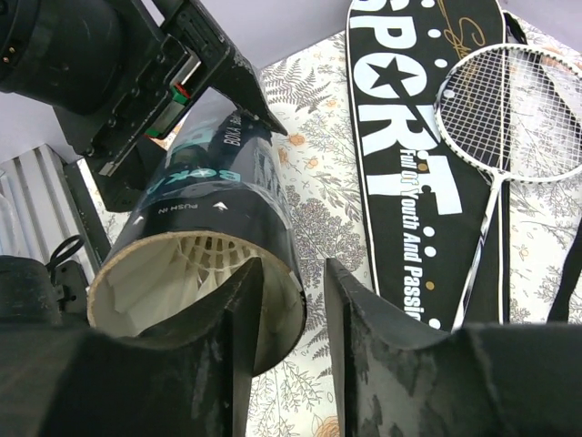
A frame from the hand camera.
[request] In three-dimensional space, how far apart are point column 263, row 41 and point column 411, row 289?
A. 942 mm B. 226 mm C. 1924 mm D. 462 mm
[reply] D
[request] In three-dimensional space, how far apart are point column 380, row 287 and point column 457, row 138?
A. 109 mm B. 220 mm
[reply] B
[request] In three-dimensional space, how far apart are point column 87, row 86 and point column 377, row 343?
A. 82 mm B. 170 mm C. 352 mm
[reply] B
